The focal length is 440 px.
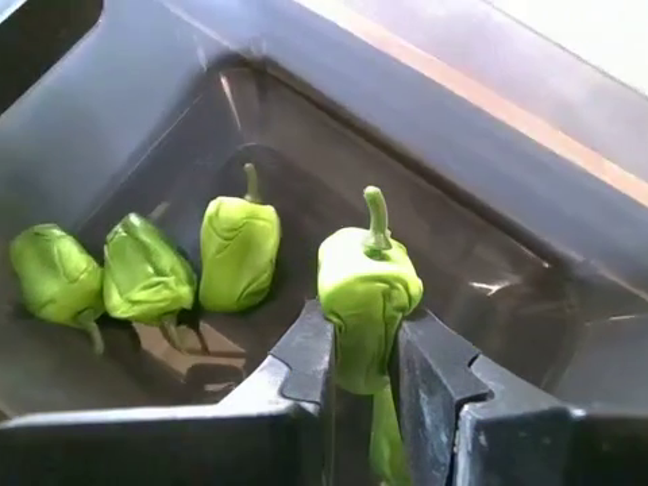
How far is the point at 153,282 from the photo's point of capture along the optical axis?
0.453ft

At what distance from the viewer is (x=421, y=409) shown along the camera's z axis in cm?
7.6

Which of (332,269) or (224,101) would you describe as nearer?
(332,269)

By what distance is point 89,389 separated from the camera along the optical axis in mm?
154

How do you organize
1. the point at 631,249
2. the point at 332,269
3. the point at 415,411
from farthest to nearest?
1. the point at 631,249
2. the point at 332,269
3. the point at 415,411

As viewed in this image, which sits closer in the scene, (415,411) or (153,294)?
(415,411)

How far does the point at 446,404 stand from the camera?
0.214 feet

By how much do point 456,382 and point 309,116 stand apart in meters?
0.135

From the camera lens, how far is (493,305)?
0.543 feet

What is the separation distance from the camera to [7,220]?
16.8cm

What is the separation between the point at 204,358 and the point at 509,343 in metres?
0.112

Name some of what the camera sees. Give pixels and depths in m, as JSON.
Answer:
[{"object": "green pepper", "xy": [367, 304], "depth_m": 0.096}]

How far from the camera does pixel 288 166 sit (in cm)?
17.3

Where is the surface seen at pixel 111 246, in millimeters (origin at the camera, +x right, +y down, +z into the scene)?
(-70, 1, 144)

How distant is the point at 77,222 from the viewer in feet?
0.534

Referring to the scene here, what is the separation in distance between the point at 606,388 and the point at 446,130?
0.108 metres

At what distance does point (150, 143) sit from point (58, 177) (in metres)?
0.039

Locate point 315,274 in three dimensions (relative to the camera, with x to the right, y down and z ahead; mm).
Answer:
(-3, 12, 163)
